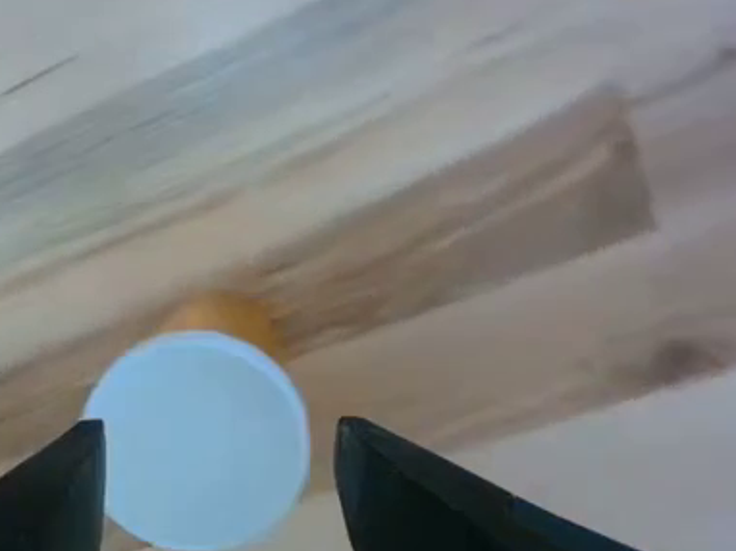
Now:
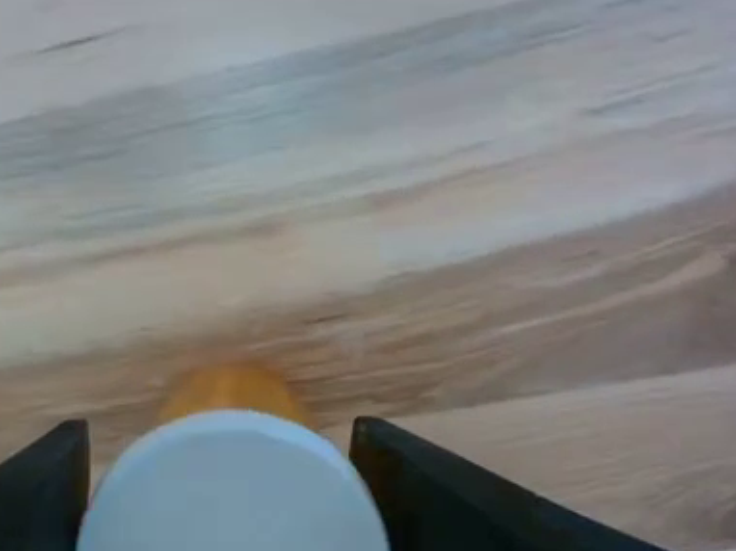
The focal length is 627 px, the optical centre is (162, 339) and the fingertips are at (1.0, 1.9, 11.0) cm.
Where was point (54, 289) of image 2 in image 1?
[58, 286]
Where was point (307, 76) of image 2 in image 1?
[236, 61]
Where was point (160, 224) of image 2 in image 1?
[131, 216]
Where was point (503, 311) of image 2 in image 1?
[428, 230]
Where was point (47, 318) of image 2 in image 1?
[58, 310]
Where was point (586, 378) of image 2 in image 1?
[512, 273]
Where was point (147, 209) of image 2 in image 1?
[117, 206]
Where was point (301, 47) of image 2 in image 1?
[229, 35]
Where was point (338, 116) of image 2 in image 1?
[265, 92]
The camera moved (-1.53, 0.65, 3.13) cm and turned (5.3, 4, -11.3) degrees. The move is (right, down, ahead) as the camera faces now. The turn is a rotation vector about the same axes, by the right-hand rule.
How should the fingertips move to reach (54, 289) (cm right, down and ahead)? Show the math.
In image 1: (58, 286)
Lens distortion: small
Without the rotation = (58, 286) rotated by (-5.3, -4, 11.3) degrees = (20, 320)
Shift in x = 20 − 54 = -34 px
Pixels from centre = 20 − 162 = -142 px
Depth = (focal length × move right − pixels from centre × move ahead) ÷ shift = (627 × (-1.53) − (-142) × 3.13) ÷ (-34) = (-959.31 − (-444.46)) ÷ (-34) = -514.85 ÷ (-34) = 15.1 cm
Right of the camera = (x − centre x) × depth ÷ focal length = (54 − 162) × 15.1 ÷ 627 = -2.6 cm
Down from the camera = (y − centre y) × depth ÷ focal length = (289 − 339) × 15.1 ÷ 627 = -1.2 cm
From the fingertips = (right, down, depth) − fingertips = (-2.6, -1.2, 15.1) − (1.0, 1.9, 11.0) = (-3.6, -3.1, 4.1) cm
Between the fingers? no
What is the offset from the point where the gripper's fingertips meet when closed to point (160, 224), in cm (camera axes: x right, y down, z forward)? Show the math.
In image 1: (131, 216)
Lens distortion: small
Without the rotation = (131, 216) rotated by (-5.3, -4, 11.3) degrees = (107, 267)
Shift in x = 107 − 160 = -53 px
Pixels from centre = 107 − 162 = -55 px
Depth = (focal length × move right − pixels from centre × move ahead) ÷ shift = (627 × (-1.53) − (-55) × 3.13) ÷ (-53) = (-959.31 − (-172.15)) ÷ (-53) = -787.16 ÷ (-53) = 14.9 cm
Right of the camera = (x − centre x) × depth ÷ focal length = (160 − 162) × 14.9 ÷ 627 = 0.0 cm
Down from the camera = (y − centre y) × depth ÷ focal length = (224 − 339) × 14.9 ÷ 627 = -2.7 cm
From the fingertips = (right, down, depth) − fingertips = (0.0, -2.7, 14.9) − (1.0, 1.9, 11.0) = (-1.0, -4.6, 3.9) cm
Between the fingers? no
